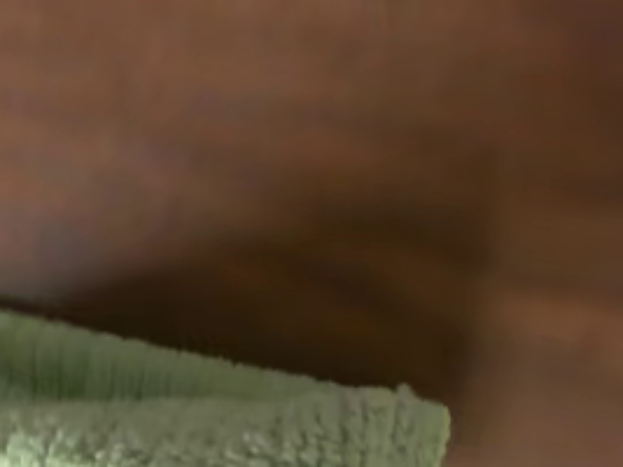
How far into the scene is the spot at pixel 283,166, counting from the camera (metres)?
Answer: About 0.208 metres from the camera.
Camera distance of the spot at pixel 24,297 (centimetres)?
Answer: Depth: 20.7 centimetres.
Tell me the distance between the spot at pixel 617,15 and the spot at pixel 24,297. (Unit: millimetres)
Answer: I get 174 millimetres.
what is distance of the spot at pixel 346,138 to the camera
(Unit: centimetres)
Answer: That's 20.8 centimetres.
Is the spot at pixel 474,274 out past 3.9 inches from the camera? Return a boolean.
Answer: True
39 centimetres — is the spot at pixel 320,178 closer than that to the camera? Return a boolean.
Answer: True
